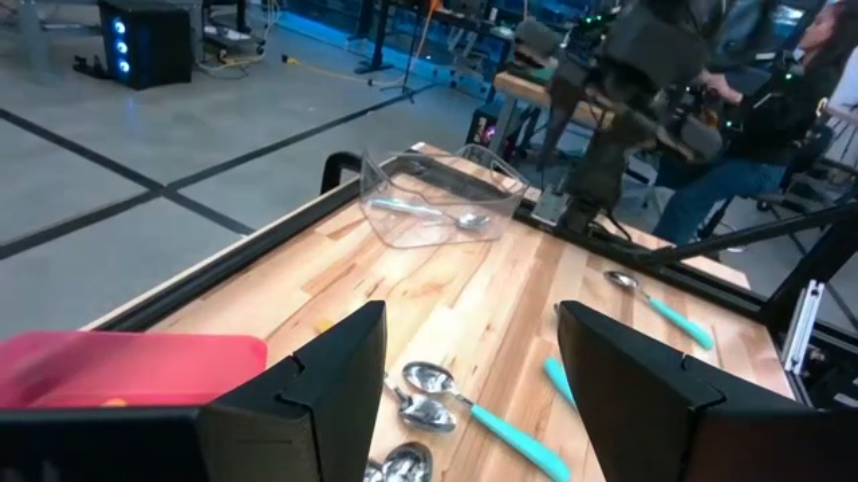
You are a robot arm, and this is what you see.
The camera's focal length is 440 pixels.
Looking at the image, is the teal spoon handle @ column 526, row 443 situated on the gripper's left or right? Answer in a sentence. Measured against the claw, the teal spoon handle @ column 526, row 443 lies right.
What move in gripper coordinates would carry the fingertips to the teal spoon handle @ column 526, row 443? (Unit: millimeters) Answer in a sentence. In the end effector's own frame, reaching the teal spoon handle @ column 526, row 443 takes a move of 80 mm to the right, 273 mm down and 236 mm forward.
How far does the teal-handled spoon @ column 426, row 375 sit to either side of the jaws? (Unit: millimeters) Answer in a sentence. The side-to-side move that centers the gripper on the teal-handled spoon @ column 426, row 375 is 18 mm to the left.
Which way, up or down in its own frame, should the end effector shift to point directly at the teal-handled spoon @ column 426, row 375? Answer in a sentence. In the gripper's own frame, pointing straight at the teal-handled spoon @ column 426, row 375 requires the gripper to move down.
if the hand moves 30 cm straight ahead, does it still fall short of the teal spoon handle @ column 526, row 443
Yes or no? No
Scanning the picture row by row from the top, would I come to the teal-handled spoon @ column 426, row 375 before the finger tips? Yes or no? No.
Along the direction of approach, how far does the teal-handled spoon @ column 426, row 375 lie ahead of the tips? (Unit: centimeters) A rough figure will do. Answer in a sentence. The approach depth from the fingertips to the teal-handled spoon @ column 426, row 375 is about 30 cm.
